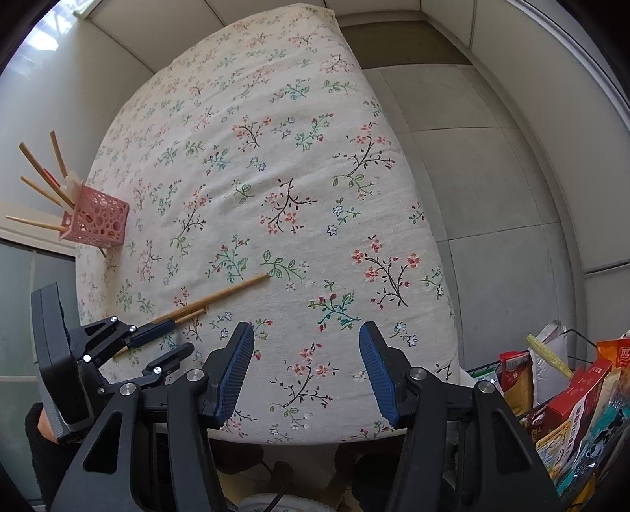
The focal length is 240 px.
**Estimate depth: pixel (376, 251). (Unit: centimeters) No need to be exact. Spell it out.**
nineteen centimetres

**How far from the camera would you say pixel (507, 216) is (centimeters)? No need to be exact. Spell it out.**
forty-two centimetres

**Tell me how far into the scene pixel (323, 137) sits, measured from the camera. (Unit: centimeters) No need to be exact. Spell it out.**
twenty-two centimetres

**Please determine how far apart pixel (507, 216) and pixel (163, 337) are. (Unit: centimeters) No need to be exact. Spell it out.**
seventy centimetres

**Camera distance of pixel (285, 202) (centimeters)? No need to be exact. Spell it out.**
twenty-two centimetres

**Tell me the distance from the viewpoint to pixel (460, 282). (Unit: centimeters) No need to be exact. Spell it out.**
forty-four centimetres

